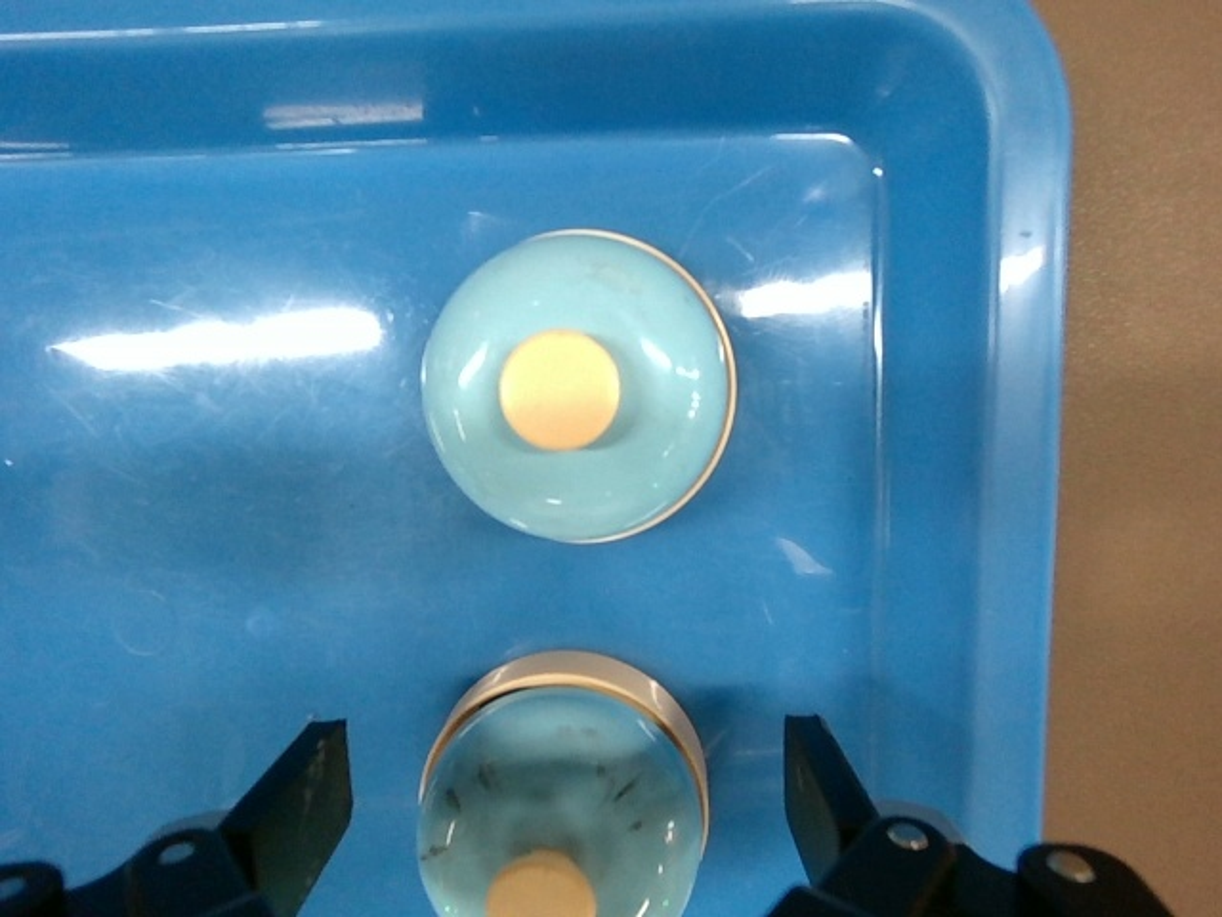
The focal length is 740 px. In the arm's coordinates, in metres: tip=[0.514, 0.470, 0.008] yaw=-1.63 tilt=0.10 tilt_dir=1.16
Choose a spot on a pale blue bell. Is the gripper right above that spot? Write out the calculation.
Pale blue bell: pixel (562, 776)
Spot straight below the gripper: (566, 730)
Offset right in the picture ≈ 0.003 m
Offset up in the picture ≈ 0.002 m
Picture right, in the arm's axes = (cos(yaw), sin(yaw)) = (cos(-1.63), sin(-1.63)) = (-0.059, -0.998)
Picture up, in the arm's axes = (-sin(yaw), cos(yaw)) = (0.998, -0.059)
Move = offset right × picture right + offset up × picture up = 0.003 × (-0.059, -0.998) + 0.002 × (0.998, -0.059) = (0.002, -0.003) m
Goal = tip + move = (0.514, 0.470) + (0.002, -0.003) = (0.516, 0.467) m
Distance to move = √(0.002² + (-0.003)²) = 0.004 m
Lined up (within 0.02 m)? 0.004 < 0.02, so yes
